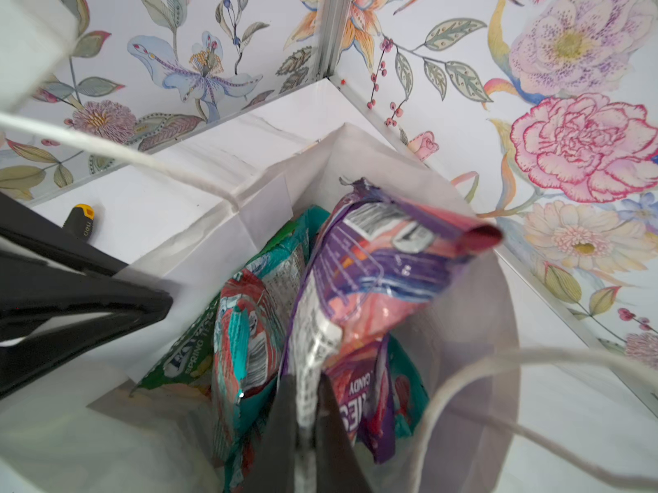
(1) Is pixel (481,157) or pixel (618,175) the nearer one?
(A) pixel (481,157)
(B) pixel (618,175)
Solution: (B)
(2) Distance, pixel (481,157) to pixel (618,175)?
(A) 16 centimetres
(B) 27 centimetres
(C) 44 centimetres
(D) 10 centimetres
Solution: (A)
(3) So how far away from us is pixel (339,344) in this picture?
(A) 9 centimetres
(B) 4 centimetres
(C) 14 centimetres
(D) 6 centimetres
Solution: (A)
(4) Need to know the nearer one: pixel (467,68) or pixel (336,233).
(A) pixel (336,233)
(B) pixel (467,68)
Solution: (A)
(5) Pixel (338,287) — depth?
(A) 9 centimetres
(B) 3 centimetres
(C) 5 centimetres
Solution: (A)
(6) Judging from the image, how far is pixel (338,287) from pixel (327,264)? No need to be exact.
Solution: 1 centimetre
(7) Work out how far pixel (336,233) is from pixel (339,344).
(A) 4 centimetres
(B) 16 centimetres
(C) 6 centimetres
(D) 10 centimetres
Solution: (A)
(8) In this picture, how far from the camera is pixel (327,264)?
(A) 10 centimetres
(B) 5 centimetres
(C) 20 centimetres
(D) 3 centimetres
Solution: (A)
